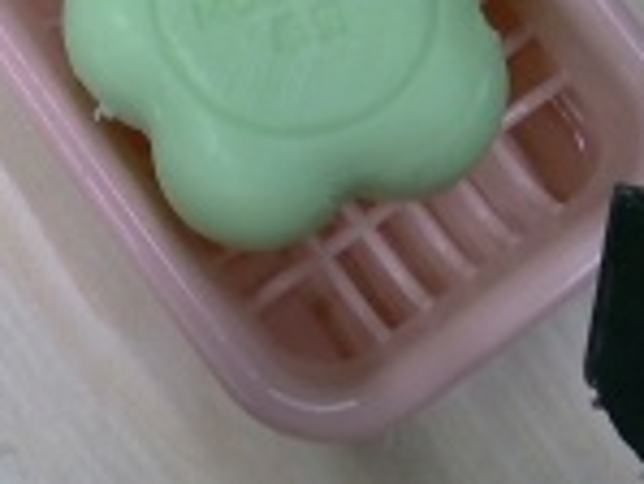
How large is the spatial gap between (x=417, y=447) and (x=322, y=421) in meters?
0.039

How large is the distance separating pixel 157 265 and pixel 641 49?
8.0cm

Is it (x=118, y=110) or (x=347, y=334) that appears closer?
(x=118, y=110)

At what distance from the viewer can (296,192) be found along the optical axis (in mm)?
126

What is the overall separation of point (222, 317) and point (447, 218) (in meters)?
0.043

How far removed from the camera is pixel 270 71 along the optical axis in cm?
12.4

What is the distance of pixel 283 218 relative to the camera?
128 mm

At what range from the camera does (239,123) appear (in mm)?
124

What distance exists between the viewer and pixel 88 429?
0.172 metres

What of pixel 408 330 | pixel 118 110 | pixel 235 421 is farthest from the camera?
pixel 235 421

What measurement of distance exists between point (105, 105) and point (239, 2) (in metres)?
0.025

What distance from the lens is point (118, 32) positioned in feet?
0.408

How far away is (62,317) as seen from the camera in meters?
0.172

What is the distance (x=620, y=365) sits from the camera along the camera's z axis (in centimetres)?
10.0

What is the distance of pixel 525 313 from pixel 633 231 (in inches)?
1.99

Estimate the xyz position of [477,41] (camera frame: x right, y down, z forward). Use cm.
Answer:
(2.1, -2.7, 12.9)

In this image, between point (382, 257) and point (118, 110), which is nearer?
point (118, 110)

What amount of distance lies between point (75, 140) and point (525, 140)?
0.247 ft

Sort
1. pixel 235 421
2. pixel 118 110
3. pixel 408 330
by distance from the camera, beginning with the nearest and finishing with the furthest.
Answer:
pixel 118 110 < pixel 408 330 < pixel 235 421

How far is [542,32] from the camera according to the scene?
15.7cm

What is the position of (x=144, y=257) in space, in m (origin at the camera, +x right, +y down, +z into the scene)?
(-0.027, 0.002, 0.142)

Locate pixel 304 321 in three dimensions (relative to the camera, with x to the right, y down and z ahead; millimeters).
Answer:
(-3, 12, 151)
